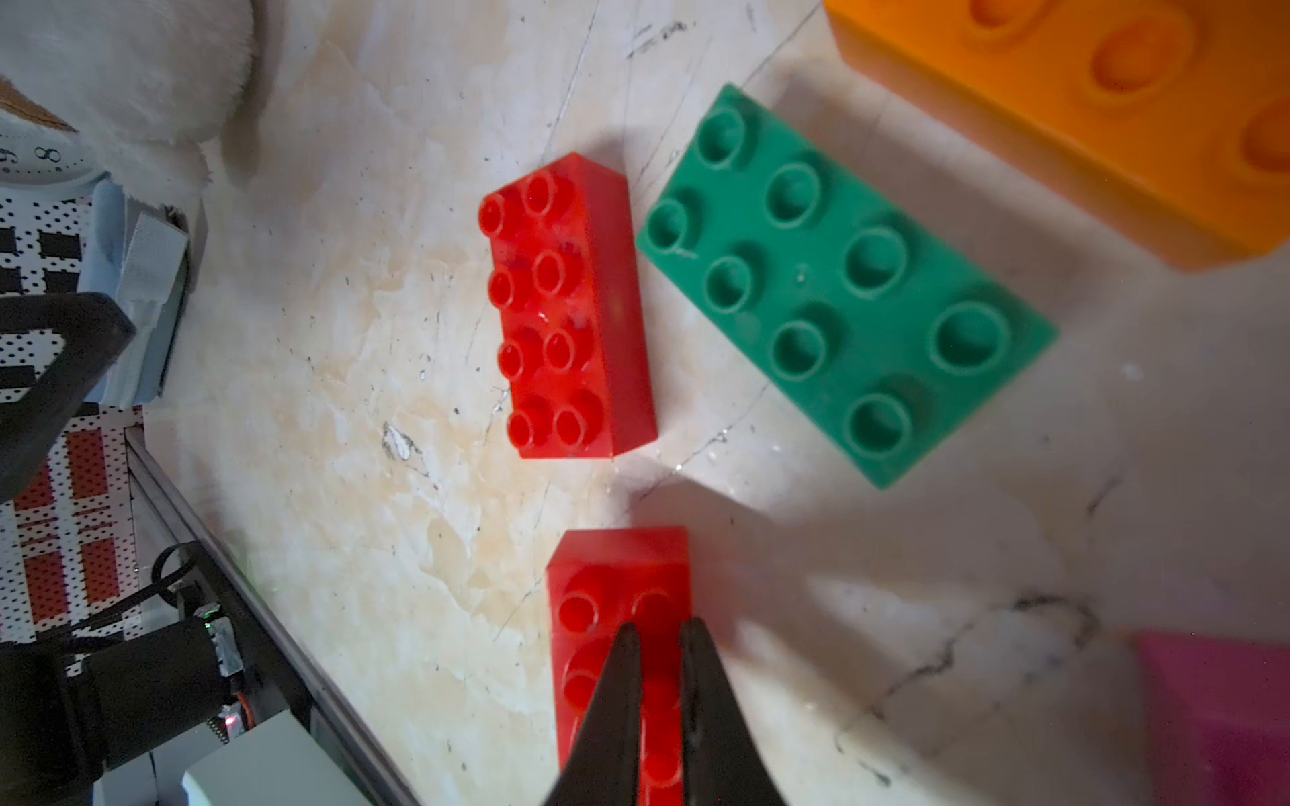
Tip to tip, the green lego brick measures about six centimetres.
